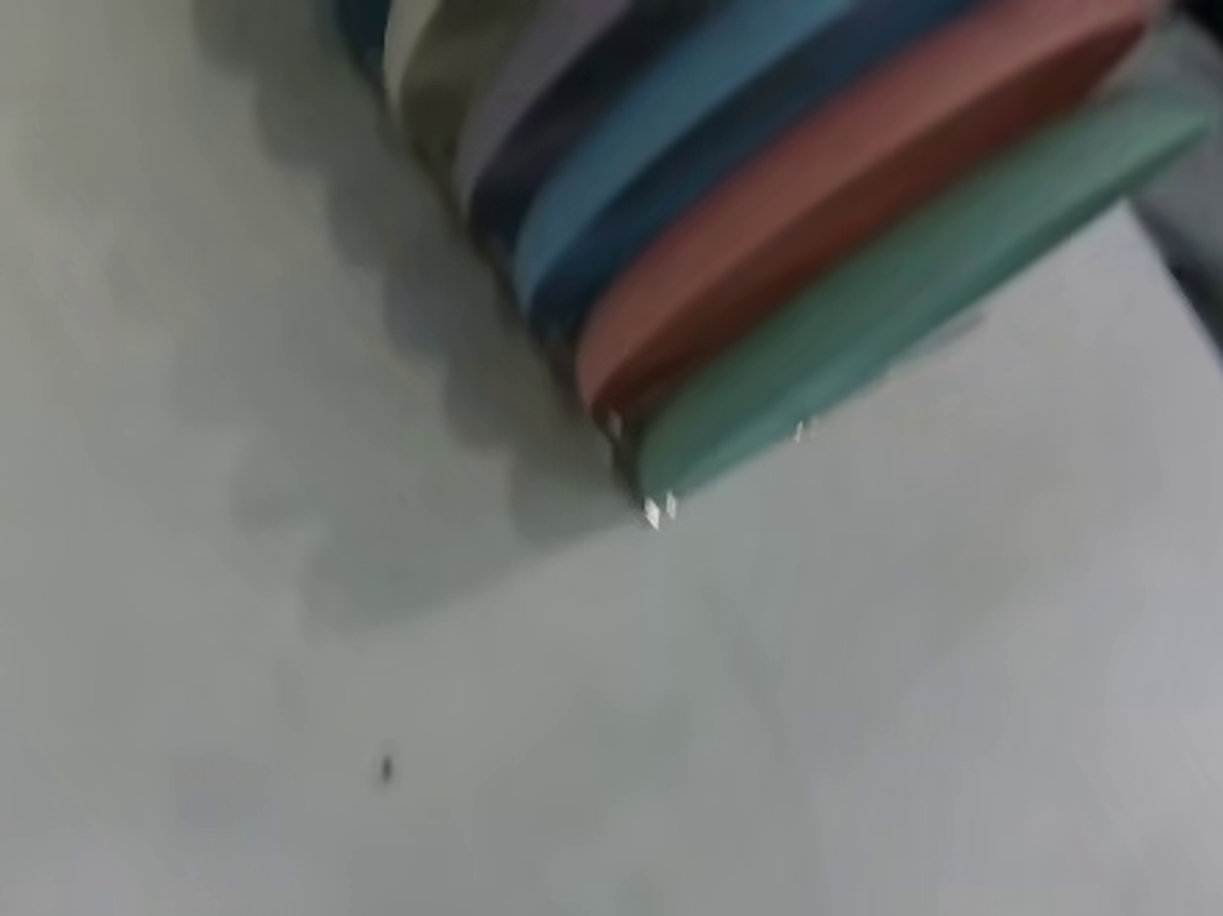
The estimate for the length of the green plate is 19.0 cm.
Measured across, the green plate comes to 3.2 cm.
